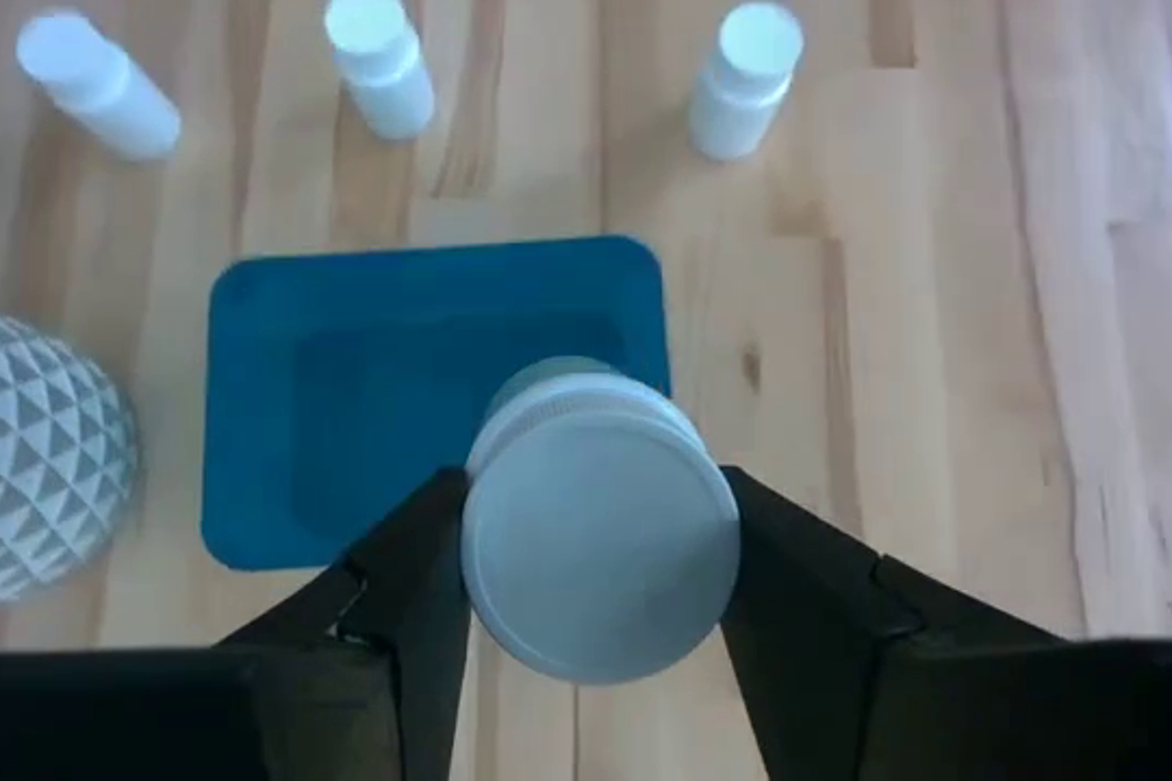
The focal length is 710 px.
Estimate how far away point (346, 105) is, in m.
0.377
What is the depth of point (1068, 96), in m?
0.367
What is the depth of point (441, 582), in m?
0.079
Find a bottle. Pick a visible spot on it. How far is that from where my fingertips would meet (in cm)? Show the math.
Where the fingertips would meet: pixel (605, 505), depth ~ 10.9 cm
Bottle: pixel (94, 83), depth ~ 31.7 cm
Ahead = object depth - fingertip depth = 31.7 - 10.9 = 20.8 cm
Right of the fingertips ~ -21.1 cm
Down from the fingertips ~ -15.5 cm
Straight-line distance = sqrt(ahead**2 + right**2 + down**2) = sqrt(20.8**2 + (-21.1)**2 + (-15.5)**2) = 33.4 cm
